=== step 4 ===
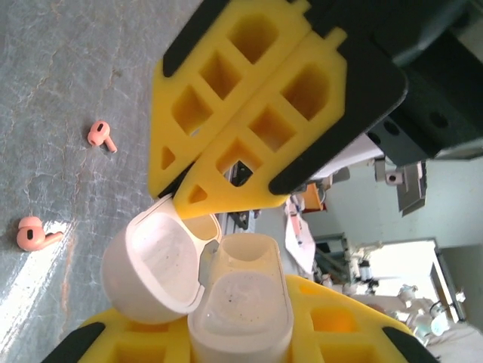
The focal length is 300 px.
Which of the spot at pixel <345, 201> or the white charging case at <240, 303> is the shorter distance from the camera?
the white charging case at <240, 303>
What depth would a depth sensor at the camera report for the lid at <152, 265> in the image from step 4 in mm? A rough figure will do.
57 mm
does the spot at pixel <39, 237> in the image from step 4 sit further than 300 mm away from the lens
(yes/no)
no
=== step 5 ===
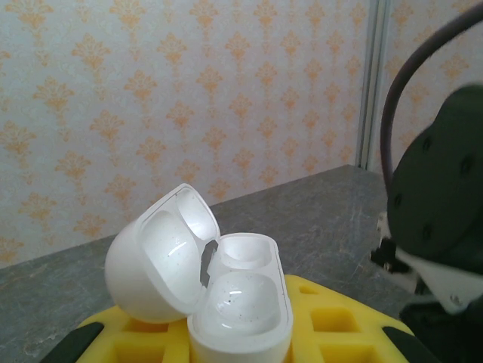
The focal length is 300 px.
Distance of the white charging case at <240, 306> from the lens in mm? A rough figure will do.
64 mm
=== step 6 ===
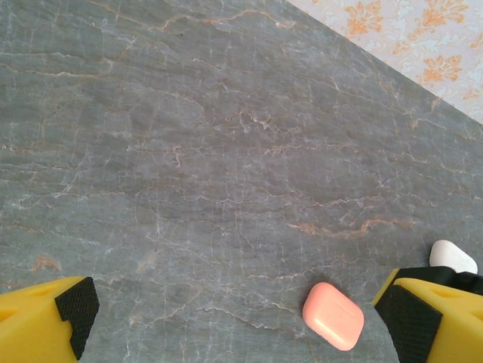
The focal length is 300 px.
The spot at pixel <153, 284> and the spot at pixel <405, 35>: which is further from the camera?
the spot at pixel <405, 35>
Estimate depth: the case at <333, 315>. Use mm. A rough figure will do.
270 mm
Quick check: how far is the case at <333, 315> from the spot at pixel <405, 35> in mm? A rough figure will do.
392 mm
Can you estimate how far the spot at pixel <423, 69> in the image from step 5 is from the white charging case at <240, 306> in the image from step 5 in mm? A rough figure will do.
856 mm
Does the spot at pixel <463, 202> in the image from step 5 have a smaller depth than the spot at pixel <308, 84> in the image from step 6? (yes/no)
yes
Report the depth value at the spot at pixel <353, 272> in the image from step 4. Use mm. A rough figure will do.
3392 mm
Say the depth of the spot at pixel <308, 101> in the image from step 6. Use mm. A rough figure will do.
377 mm
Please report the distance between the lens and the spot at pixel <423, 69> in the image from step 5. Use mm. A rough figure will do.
722 mm
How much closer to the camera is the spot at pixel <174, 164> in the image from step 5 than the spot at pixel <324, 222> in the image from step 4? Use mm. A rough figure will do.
3173 mm
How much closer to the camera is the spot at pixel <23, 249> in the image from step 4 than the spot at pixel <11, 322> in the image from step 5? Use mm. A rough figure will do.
219 mm
